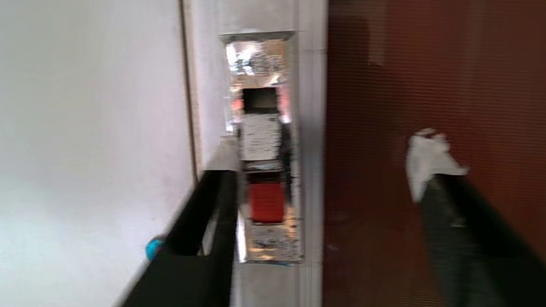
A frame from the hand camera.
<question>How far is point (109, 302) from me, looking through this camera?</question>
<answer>Roughly 21.3 in.</answer>
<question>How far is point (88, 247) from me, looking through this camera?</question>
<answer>Roughly 20.5 in.</answer>
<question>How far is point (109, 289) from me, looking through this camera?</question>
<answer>Roughly 21.1 in.</answer>
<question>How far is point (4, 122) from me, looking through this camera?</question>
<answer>Roughly 19.0 in.</answer>
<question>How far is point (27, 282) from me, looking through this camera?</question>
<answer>Roughly 21.5 in.</answer>
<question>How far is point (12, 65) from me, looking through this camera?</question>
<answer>Roughly 18.1 in.</answer>
